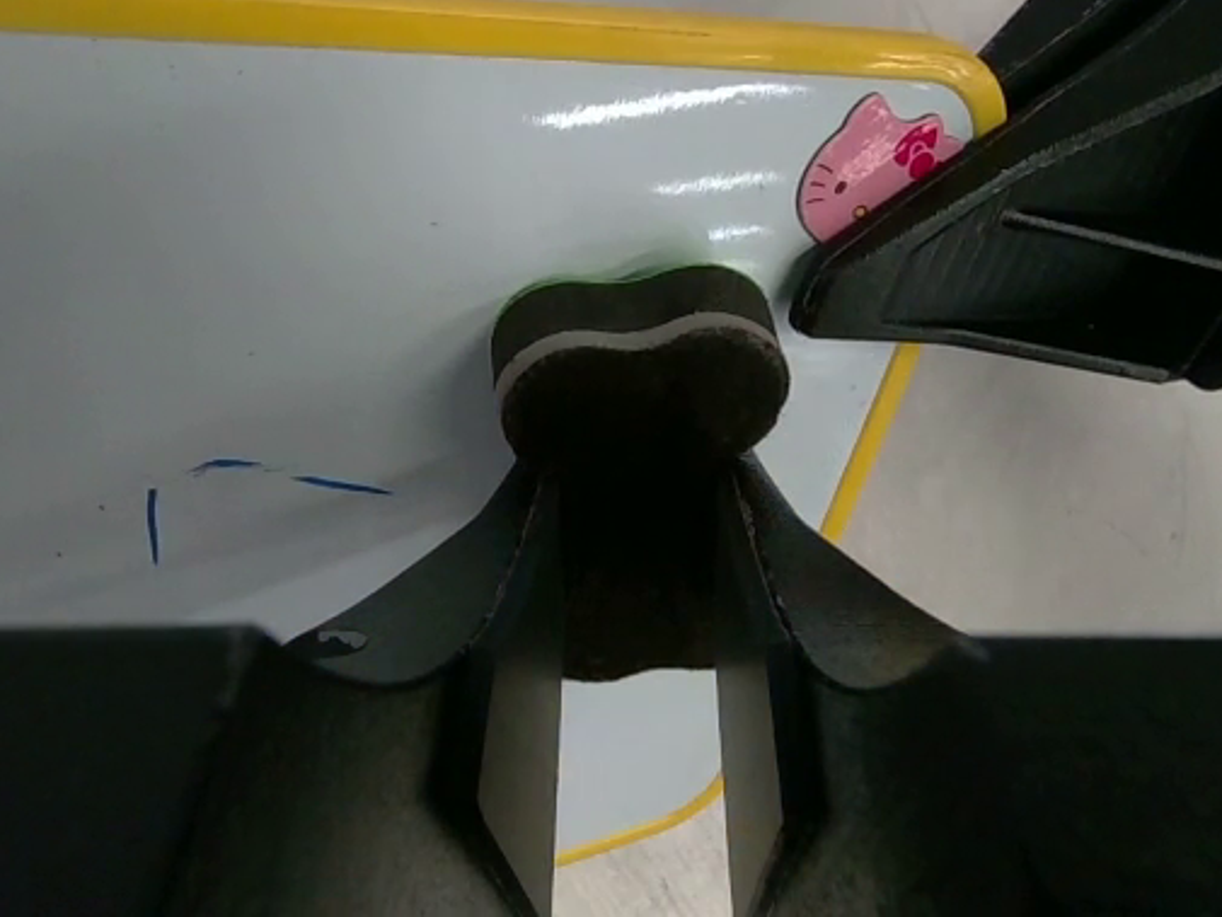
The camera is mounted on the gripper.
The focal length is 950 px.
Input: Which side of the dark felt eraser at (637, 359) needs a block so the pink cat sticker at (865, 165) can't slide sideways into it, right or left, from the camera's view?
(A) right
(B) left
Output: (A)
Input: The arm must reach the pink cat sticker at (865, 165), starting from the dark felt eraser at (637, 359); which direction across the image is that, right or left?
(A) left
(B) right
Output: (B)
Input: If the photo were a map with north at the top, would the dark felt eraser at (637, 359) be south of the pink cat sticker at (865, 165)?
(A) no
(B) yes
Output: (B)
